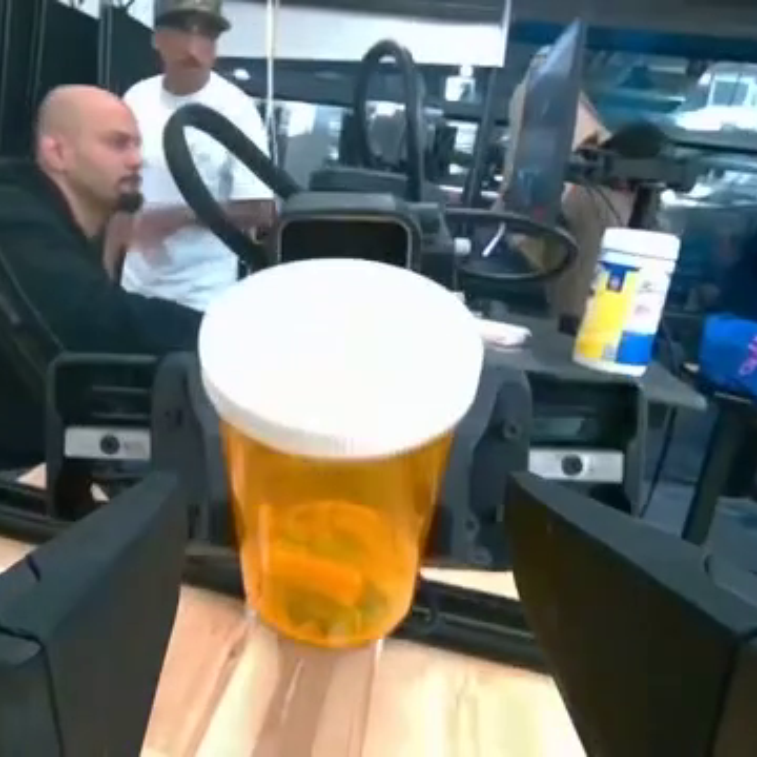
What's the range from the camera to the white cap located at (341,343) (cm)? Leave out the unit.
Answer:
11.2
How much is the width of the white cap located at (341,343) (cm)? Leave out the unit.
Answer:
4.5
